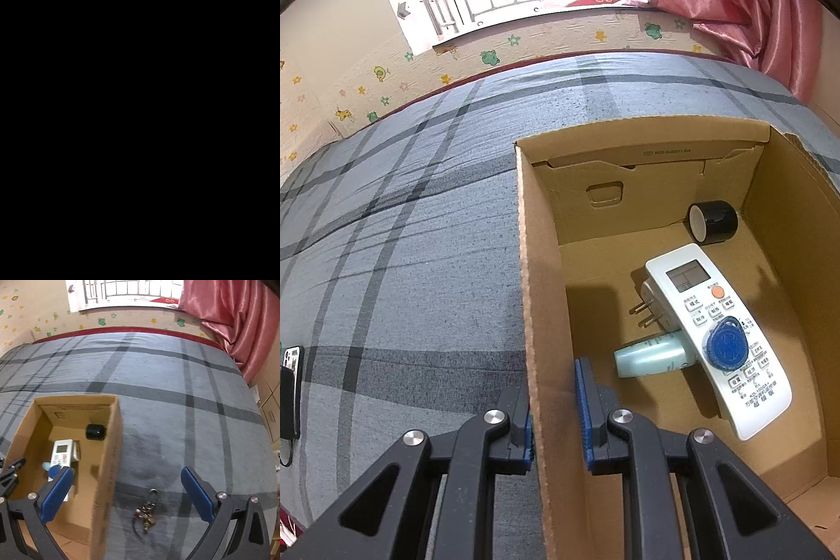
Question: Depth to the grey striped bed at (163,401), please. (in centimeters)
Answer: 39.0cm

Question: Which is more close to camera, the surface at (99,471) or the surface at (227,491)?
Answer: the surface at (99,471)

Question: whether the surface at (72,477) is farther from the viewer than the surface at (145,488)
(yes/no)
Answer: no

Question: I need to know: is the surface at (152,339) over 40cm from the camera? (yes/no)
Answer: yes

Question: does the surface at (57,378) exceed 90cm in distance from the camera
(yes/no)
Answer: no

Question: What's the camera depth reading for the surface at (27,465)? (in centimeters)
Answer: 21.0cm

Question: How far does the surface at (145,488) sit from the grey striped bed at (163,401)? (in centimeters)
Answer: 25.0cm

